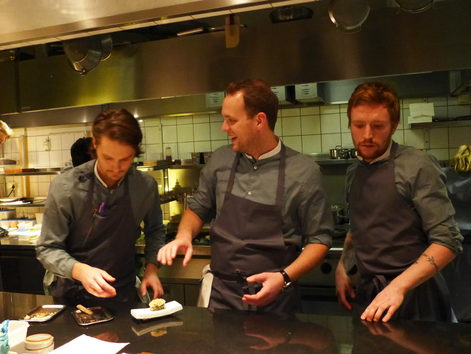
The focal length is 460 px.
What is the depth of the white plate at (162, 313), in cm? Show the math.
Edges: (132, 316), (182, 305)
Actual size ≈ 18.7 cm
Size in pixels = √((182 − 132)² + (316 − 305)²) = 51 px
Distance = focal length × actual size / size in pixels = 460 × 18.7 / 51 = 168.7 cm
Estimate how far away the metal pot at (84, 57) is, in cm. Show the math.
Edges: (63, 49), (102, 49)
Actual size ≈ 23.2 cm
Size in pixels = 102 − 63 = 39 px
Distance = focal length × actual size / size in pixels = 460 × 23.2 / 39 = 273.6 cm
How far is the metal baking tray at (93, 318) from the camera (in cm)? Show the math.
Edges: (74, 318), (110, 314)
Actual size ≈ 13.3 cm
Size in pixels = √((110 − 74)² + (318 − 314)²) = 36 px
Distance = focal length × actual size / size in pixels = 460 × 13.3 / 36 = 169.9 cm
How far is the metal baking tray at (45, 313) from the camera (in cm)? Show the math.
Edges: (19, 319), (65, 308)
Actual size ≈ 17.9 cm
Size in pixels = √((65 − 19)² + (319 − 308)²) = 47 px
Distance = focal length × actual size / size in pixels = 460 × 17.9 / 47 = 175.2 cm
